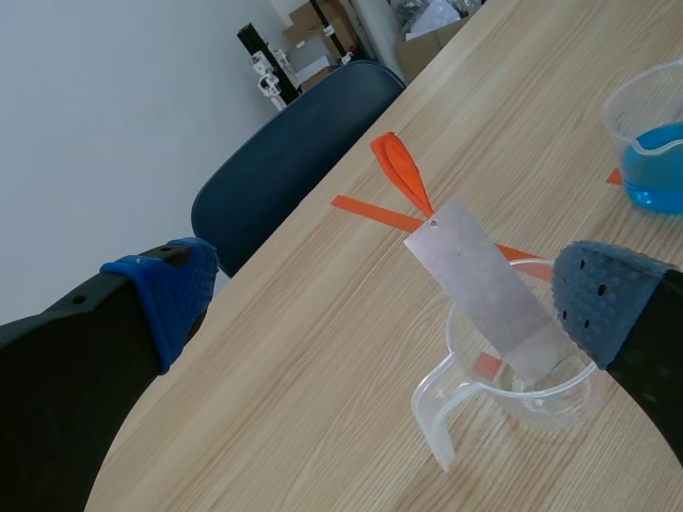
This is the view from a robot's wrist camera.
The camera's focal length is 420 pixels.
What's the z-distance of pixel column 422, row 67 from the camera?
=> 2.116 meters
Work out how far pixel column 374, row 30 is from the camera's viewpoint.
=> 2.164 meters
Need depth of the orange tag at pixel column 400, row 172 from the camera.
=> 0.258 meters
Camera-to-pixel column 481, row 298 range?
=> 0.279 meters
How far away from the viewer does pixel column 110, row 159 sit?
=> 1.159 meters
